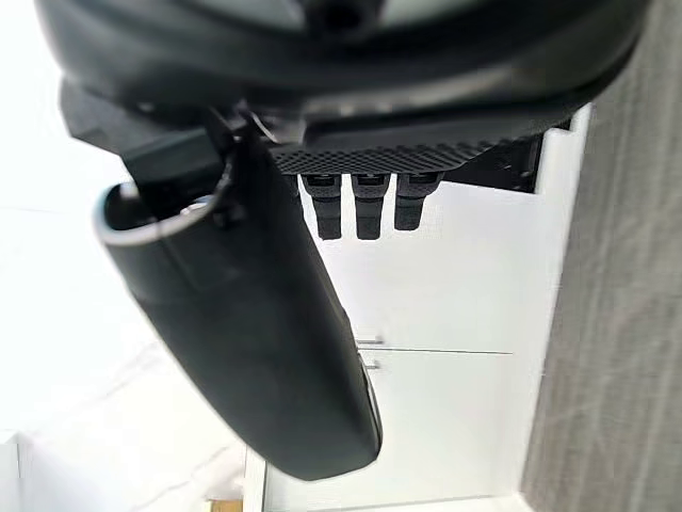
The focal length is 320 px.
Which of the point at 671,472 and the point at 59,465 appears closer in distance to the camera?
the point at 671,472

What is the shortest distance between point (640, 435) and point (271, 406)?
894 mm

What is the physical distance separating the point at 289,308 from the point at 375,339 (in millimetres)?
673

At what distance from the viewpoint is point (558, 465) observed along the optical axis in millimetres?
807

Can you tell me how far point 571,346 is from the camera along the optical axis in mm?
805

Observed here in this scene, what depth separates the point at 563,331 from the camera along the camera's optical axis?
832mm

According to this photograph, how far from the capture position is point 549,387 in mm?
837

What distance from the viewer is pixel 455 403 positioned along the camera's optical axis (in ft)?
2.499

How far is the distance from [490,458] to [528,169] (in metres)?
0.714

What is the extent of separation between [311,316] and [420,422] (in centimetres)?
79.7

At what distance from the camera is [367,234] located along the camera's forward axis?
189mm

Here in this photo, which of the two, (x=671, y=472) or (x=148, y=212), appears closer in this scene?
(x=148, y=212)

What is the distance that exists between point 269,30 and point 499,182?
2.674 feet

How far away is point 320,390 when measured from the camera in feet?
0.204

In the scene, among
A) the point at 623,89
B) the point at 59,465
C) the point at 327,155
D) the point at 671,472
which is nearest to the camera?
the point at 327,155

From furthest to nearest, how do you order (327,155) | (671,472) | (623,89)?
(623,89) → (671,472) → (327,155)

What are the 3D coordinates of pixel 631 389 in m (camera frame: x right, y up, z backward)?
(0.599, -0.267, -0.656)

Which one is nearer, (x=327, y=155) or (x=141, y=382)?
(x=327, y=155)

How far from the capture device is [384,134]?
0.194 feet

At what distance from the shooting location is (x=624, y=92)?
0.731 metres

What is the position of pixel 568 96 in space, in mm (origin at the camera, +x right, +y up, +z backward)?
(38, 28, -54)

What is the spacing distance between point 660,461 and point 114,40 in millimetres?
933

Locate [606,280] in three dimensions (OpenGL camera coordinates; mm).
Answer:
(605, -43, -732)
